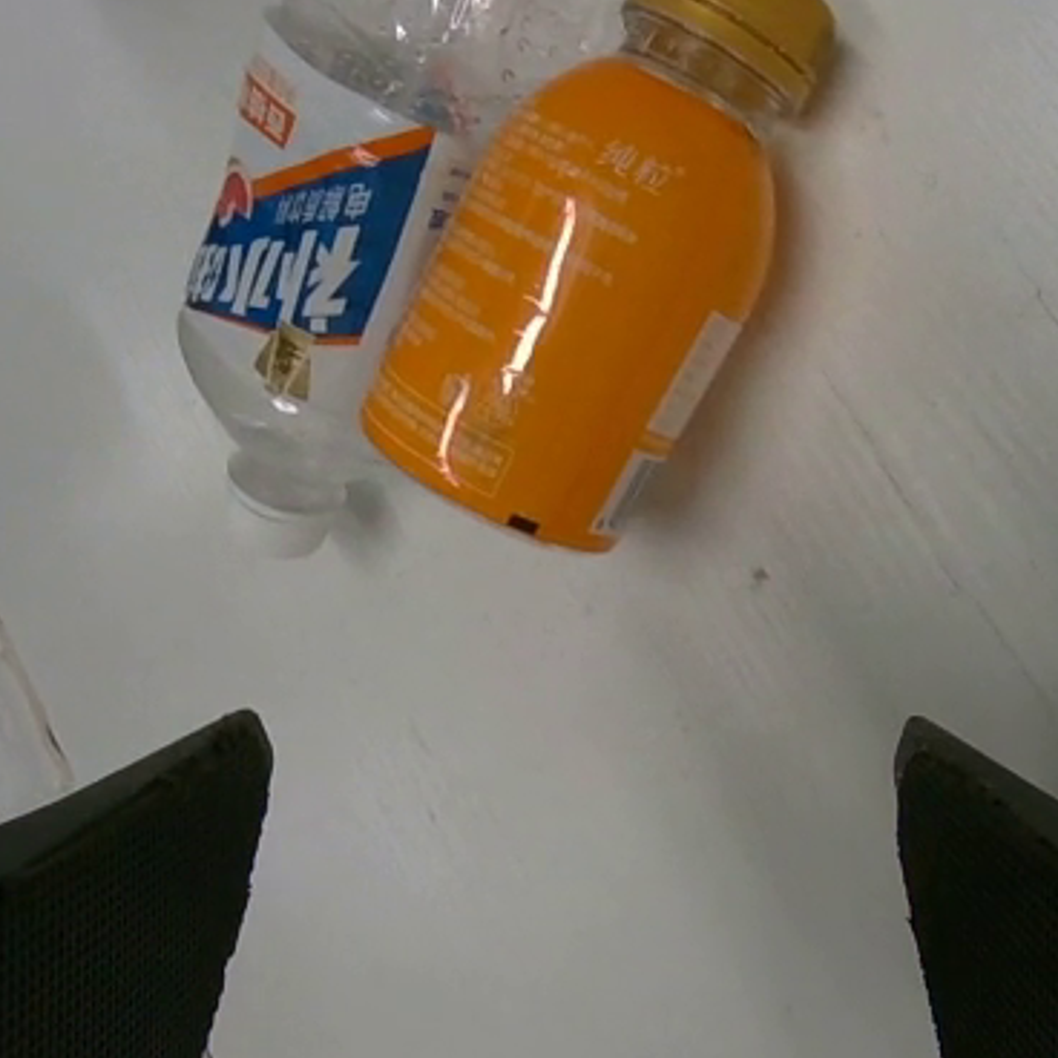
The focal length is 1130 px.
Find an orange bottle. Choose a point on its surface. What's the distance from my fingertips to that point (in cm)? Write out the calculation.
Where the fingertips would meet: at (579, 740), depth ~ 14.9 cm
Orange bottle: at (590, 283), depth ~ 21.1 cm
Ahead = object depth - fingertip depth = 21.1 - 14.9 = 6.2 cm
Right of the fingertips ~ -0.1 cm
Down from the fingertips ~ -7.9 cm
Total distance = sqrt(ahead**2 + right**2 + down**2) = sqrt(6.2**2 + (-0.1)**2 + (-7.9)**2) = 10.0 cm
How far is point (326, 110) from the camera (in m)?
0.237
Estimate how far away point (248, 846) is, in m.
0.142
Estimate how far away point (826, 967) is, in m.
0.281
